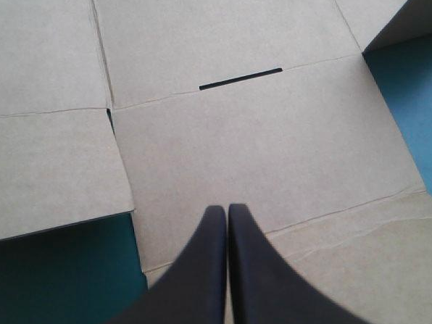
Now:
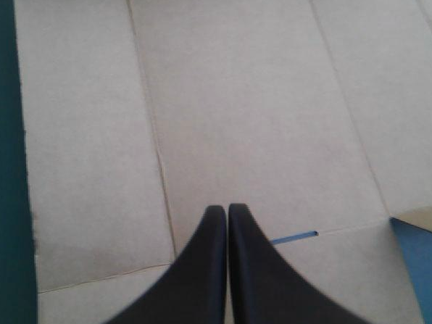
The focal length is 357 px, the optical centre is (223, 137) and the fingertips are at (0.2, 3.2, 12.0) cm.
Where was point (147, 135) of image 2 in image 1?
out of view
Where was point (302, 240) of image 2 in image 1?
[264, 76]
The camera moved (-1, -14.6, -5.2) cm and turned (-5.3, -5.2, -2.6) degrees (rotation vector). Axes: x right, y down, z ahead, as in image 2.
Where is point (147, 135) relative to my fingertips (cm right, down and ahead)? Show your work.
In image 1: out of view, so can't triangulate
Depth by eye: about 30.8 cm
Right of the camera = (x - centre x) * depth / focal length = (147 - 223) * 30.8 / 357 = -6.6 cm
Down from the camera = (y - centre y) * depth / focal length = (135 - 137) * 30.8 / 357 = -0.2 cm
From the fingertips = (right, down, depth) - fingertips = (-6.6, -0.2, 30.8) - (0.2, 3.2, 12.0) = (-6.8, -3.4, 18.8) cm
If I closed now, would that point be between the fingertips? no
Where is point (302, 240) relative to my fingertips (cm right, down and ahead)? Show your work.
In image 1: (264, 76)
Lens distortion: small
Corrected for the turn = (264, 76) rotated by (5.3, 5.2, 2.6) degrees = (302, 43)
Shift in y = 43 - 240 = -197 px
Pixels from centre = 43 - 137 = -94 px
Depth = (focal length * move down - pixels from centre * move ahead) / shift = (357 * (-14.6) - (-94) * (-5.2)) / (-197) = (-5212.2 - 488.8) / (-197) = -5701 / (-197) = 28.9 cm
Right of the camera = (x - centre x) * depth / focal length = (302 - 223) * 28.9 / 357 = 6.4 cm
Down from the camera = (y - centre y) * depth / focal length = (240 - 137) * 28.9 / 357 = 8.3 cm
From the fingertips = (right, down, depth) - fingertips = (6.4, 8.3, 28.9) - (0.2, 3.2, 12.0) = (6.2, 5.1, 16.9) cm
If I closed now, would that point be between the fingertips? no
